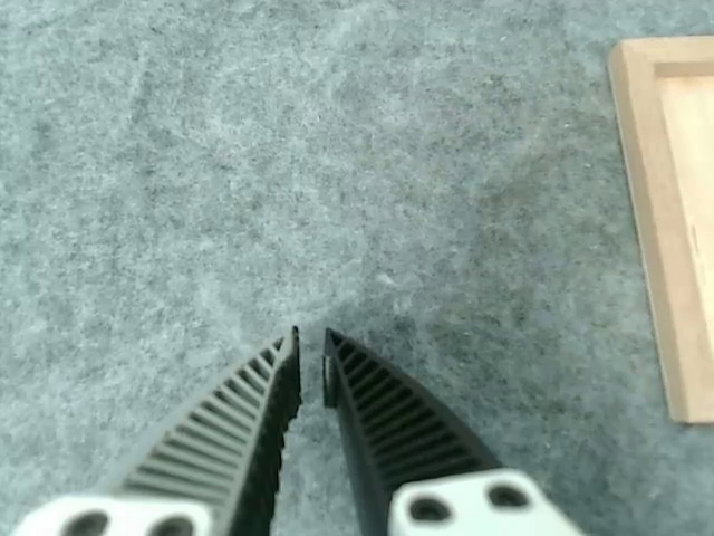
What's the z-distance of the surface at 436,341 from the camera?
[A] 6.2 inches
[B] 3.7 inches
[A]
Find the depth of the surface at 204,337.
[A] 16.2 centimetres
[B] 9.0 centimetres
[A]
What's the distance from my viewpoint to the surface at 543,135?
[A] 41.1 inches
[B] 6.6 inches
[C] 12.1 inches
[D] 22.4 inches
[B]
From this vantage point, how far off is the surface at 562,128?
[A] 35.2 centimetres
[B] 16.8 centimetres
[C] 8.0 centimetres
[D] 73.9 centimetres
[B]
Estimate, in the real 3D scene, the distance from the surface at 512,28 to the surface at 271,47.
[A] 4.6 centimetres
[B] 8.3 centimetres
[B]
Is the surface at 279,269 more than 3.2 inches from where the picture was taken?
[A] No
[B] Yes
[B]
